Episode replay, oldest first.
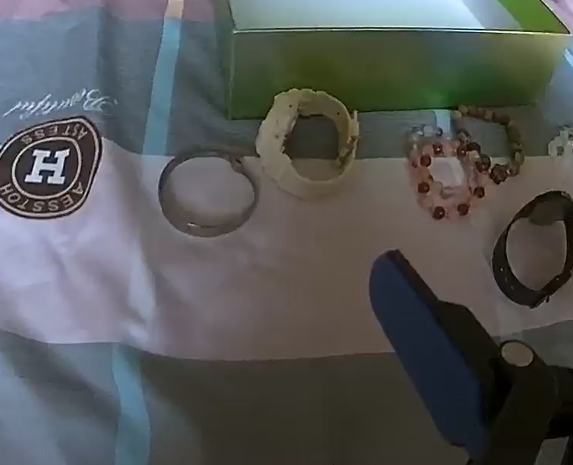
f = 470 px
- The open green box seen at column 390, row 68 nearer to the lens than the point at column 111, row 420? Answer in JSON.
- {"estimate": false}
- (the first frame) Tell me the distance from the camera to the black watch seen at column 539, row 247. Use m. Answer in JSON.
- {"estimate_m": 0.281}
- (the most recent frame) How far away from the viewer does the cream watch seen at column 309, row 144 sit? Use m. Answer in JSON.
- {"estimate_m": 0.304}
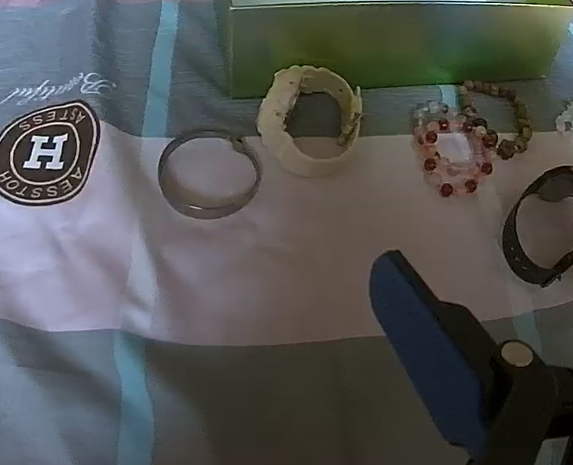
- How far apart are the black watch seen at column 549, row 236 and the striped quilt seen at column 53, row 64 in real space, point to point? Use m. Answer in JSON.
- {"estimate_m": 0.364}
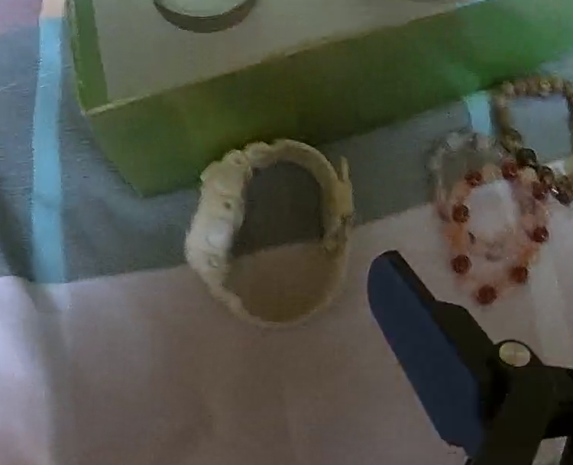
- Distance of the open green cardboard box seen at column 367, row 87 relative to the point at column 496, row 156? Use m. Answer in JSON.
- {"estimate_m": 0.079}
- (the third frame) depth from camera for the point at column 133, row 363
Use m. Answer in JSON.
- {"estimate_m": 0.175}
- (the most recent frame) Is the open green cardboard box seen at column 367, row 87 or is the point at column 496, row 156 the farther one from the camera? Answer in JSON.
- {"estimate": "point at column 496, row 156"}
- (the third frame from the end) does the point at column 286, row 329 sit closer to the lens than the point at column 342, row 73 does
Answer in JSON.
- {"estimate": true}
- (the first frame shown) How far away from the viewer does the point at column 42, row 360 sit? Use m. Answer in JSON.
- {"estimate_m": 0.201}
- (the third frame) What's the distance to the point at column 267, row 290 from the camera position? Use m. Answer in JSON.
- {"estimate_m": 0.186}
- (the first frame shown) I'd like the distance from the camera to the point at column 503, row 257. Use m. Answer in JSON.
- {"estimate_m": 0.264}
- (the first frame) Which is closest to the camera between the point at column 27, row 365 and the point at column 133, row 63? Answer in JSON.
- {"estimate": "point at column 27, row 365"}
